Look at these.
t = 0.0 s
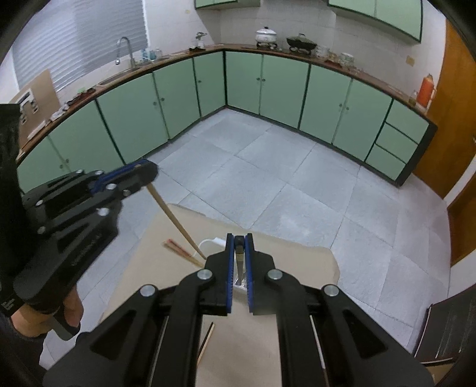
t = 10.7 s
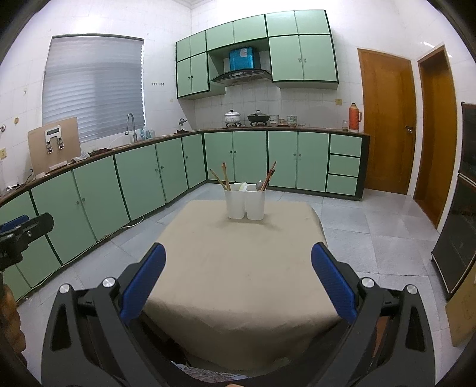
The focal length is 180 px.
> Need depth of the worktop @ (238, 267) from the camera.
~468mm
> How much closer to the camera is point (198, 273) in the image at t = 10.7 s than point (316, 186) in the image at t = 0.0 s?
837mm
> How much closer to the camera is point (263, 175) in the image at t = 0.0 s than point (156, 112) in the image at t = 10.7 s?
880mm
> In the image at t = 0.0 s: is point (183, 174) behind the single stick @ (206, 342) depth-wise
Yes
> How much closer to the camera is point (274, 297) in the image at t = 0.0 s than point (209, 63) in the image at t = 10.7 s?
2016mm
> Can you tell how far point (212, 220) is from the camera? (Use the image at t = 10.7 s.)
~709mm
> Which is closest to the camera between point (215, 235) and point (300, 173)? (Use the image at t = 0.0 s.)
Point (215, 235)
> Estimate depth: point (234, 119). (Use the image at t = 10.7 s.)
~2375mm
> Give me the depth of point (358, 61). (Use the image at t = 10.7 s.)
~1543mm
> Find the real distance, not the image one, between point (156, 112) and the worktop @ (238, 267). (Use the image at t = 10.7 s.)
~2536mm
